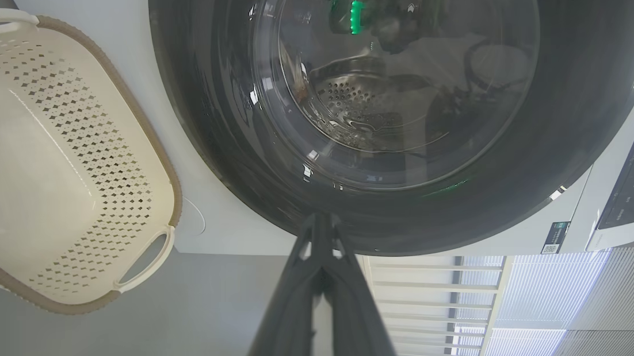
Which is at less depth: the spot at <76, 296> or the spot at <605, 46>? the spot at <605, 46>
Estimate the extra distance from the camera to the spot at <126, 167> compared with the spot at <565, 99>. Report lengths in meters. 0.178m
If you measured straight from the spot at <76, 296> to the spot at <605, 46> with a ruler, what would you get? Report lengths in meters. 0.577m
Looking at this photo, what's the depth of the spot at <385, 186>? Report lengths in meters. 0.368m
